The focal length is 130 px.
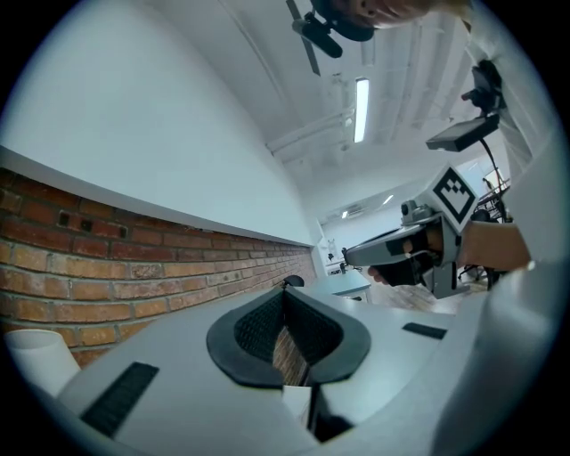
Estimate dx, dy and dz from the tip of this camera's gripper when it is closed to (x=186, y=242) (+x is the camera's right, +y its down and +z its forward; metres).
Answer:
(-0.396, 0.017, 0.360)

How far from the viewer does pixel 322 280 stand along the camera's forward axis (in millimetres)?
2085

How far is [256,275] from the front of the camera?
0.841m

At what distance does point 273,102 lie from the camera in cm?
144.6

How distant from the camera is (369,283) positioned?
120.8 centimetres

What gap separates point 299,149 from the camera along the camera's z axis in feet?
7.503

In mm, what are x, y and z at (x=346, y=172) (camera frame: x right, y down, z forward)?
(1557, -1318, 3023)

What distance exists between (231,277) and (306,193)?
9.670ft

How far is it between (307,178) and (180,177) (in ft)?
10.751

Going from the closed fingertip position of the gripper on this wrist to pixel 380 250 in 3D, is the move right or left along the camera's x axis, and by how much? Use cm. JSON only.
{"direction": "right", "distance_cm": 10.8}

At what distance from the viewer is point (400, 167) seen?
258.6 cm

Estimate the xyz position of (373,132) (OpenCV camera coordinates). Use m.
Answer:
(2.143, -2.213, 2.444)

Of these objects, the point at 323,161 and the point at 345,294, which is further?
the point at 323,161

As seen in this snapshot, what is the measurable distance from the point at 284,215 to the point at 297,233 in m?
0.366

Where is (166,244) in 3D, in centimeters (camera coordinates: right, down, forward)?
(-41.8, 6.9, 38.8)

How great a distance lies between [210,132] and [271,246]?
3.118 feet

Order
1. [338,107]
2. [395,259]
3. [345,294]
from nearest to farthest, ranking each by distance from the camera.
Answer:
[395,259] → [345,294] → [338,107]

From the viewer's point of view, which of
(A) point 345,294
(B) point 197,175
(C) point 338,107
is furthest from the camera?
(C) point 338,107

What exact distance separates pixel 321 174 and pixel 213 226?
326.1 cm

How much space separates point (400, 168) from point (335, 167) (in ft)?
5.586

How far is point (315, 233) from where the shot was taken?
2.947 m

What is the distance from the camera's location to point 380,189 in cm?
268.5

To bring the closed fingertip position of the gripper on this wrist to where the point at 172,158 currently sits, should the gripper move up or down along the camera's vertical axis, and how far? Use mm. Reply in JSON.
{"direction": "up", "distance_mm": 283}

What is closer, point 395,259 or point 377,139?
point 395,259

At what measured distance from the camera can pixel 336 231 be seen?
234.25 inches

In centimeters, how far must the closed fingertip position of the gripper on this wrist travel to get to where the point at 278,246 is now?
122.5
